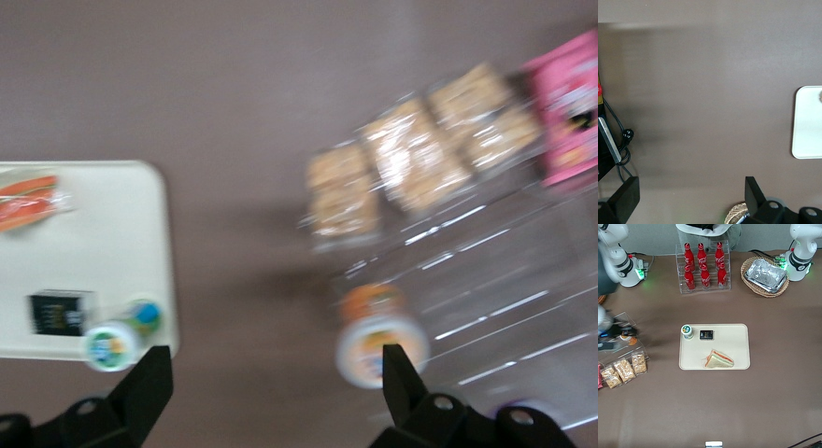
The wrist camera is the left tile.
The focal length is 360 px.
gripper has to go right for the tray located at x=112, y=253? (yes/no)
no

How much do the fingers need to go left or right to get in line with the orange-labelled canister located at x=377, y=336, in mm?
64 millimetres to the right

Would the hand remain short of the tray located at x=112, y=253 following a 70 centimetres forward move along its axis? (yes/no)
no

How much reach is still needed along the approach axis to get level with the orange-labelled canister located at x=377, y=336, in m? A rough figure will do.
0.10 metres

